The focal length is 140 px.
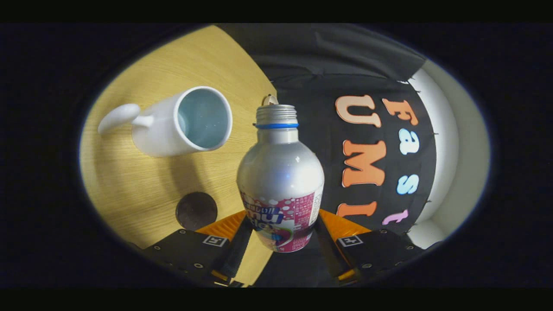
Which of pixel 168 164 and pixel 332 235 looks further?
pixel 168 164

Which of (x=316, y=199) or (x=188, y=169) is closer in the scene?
(x=316, y=199)

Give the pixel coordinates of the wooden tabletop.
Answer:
[129, 190]

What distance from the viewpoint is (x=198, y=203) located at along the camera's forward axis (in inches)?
7.76

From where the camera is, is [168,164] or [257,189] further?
[168,164]

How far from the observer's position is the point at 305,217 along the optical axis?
3.86 inches

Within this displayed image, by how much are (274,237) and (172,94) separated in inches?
10.29

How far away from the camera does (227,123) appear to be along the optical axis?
0.467ft

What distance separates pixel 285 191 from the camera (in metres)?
0.084

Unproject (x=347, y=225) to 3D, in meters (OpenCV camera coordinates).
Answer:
(0.057, 0.066, 0.094)

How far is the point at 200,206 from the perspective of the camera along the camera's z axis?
19.9 cm

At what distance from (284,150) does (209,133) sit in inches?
4.33

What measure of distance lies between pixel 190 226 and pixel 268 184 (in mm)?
190

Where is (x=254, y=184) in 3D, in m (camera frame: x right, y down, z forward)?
(-0.017, 0.019, 0.088)

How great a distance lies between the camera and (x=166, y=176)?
143 millimetres

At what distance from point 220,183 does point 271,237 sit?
212 mm

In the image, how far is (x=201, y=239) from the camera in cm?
6.7

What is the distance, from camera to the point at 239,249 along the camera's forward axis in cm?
7.8
